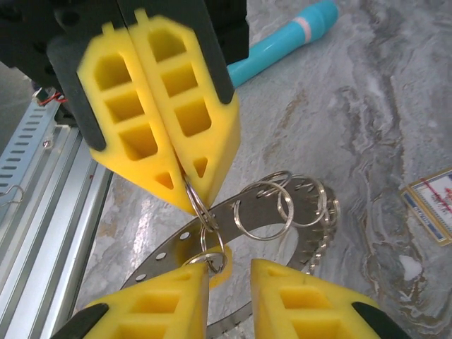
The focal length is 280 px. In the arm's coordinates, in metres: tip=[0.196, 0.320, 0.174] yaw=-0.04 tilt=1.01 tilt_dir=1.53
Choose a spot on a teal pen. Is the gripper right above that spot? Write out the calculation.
Teal pen: pixel (318, 18)
Going straight down, the gripper lands at: (230, 314)
Offset right in the image: about 0.125 m
Offset up in the image: about 0.351 m
Image right, in the arm's axes = (cos(yaw), sin(yaw)) = (cos(-0.04), sin(-0.04)) = (0.999, -0.040)
Image up, in the arm's axes = (-sin(yaw), cos(yaw)) = (0.040, 0.999)
Move = offset right * image right + offset up * image up = 0.125 * (0.999, -0.040) + 0.351 * (0.040, 0.999) = (0.139, 0.346) m
New position = tip + move = (0.196, 0.320) + (0.139, 0.346) = (0.335, 0.666) m
Length of the move = sqrt(0.139^2 + 0.346^2) = 0.373 m
Lined up (within 0.02 m)? 0.373 >= 0.02, so no
